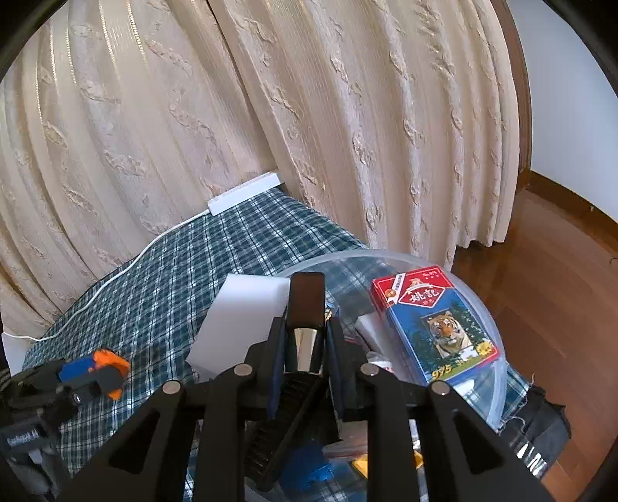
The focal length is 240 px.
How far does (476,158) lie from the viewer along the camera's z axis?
723mm

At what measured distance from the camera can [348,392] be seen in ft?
0.230

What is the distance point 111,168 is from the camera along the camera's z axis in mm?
351

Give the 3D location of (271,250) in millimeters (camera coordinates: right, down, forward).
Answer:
(-45, -17, 323)

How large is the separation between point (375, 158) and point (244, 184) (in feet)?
1.206

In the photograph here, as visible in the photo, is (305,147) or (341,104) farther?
(305,147)

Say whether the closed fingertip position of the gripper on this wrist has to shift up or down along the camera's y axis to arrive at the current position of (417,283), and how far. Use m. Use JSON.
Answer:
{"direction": "up", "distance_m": 0.022}

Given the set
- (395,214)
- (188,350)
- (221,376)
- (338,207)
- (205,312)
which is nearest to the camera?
(221,376)

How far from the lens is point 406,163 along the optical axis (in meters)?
0.574

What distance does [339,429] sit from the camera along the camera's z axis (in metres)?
0.103

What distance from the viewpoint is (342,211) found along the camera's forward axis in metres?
0.606

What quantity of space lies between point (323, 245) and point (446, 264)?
89.2 centimetres

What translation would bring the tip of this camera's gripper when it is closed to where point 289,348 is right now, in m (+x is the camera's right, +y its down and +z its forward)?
(-0.008, 0.004, -0.022)

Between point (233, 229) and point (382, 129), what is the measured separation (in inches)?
18.28

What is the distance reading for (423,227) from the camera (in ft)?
2.662

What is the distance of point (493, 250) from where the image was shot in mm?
1047

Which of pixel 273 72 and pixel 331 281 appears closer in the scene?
pixel 331 281

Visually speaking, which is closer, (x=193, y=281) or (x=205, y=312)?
(x=205, y=312)

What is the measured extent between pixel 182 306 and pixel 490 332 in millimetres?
340

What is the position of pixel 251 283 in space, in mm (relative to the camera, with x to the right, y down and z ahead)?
(-41, 16, 182)

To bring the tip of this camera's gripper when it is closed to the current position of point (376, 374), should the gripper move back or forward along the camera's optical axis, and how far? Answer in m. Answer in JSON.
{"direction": "back", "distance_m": 0.053}

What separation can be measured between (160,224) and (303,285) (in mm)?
508

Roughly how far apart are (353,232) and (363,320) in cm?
50.3

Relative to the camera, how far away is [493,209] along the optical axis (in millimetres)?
868

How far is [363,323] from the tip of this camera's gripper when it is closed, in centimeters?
5.0

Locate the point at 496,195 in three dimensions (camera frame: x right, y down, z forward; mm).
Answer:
(914, -320, 819)

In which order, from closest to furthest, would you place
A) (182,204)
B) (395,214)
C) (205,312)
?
1. (205,312)
2. (182,204)
3. (395,214)
